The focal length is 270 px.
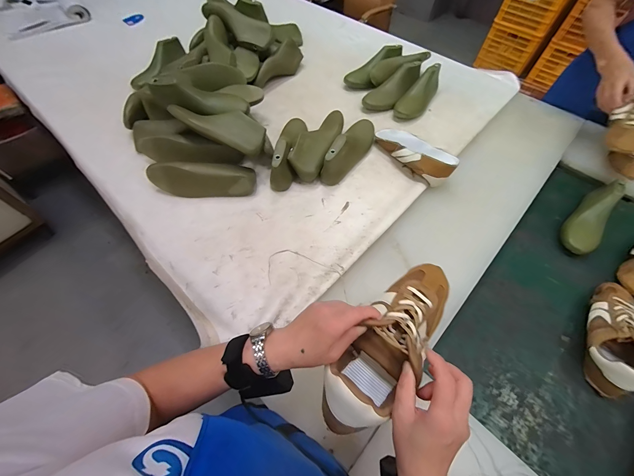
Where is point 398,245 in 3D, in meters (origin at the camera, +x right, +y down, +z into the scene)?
(0.203, 0.018, 0.672)

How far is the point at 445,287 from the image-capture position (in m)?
0.406

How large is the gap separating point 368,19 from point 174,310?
2108mm

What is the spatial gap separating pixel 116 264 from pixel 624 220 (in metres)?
2.039

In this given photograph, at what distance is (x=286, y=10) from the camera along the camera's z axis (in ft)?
4.348

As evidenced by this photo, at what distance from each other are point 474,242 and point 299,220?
17.59 inches

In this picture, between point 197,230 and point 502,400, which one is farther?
point 197,230

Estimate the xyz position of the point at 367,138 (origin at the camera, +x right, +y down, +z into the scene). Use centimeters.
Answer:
(15.5, -30.3, 82.2)

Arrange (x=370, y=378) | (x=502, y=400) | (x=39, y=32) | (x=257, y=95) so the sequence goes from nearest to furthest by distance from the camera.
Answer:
(x=370, y=378), (x=502, y=400), (x=257, y=95), (x=39, y=32)

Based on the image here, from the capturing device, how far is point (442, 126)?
2.969 ft

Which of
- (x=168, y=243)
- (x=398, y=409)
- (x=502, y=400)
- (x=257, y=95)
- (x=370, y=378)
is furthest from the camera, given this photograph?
(x=257, y=95)

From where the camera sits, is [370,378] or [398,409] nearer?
[398,409]

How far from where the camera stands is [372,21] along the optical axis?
1.784m

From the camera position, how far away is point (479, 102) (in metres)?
0.989

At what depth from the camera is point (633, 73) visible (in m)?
0.726

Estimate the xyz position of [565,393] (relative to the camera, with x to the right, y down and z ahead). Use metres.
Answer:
(0.500, 0.313, 0.543)

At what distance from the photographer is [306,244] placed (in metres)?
0.667

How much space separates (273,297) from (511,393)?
1.721ft

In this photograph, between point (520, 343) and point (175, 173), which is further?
point (175, 173)

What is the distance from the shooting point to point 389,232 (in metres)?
0.681

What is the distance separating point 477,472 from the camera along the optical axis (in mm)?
441

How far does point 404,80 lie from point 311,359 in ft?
3.250

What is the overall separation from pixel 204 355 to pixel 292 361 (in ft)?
0.368
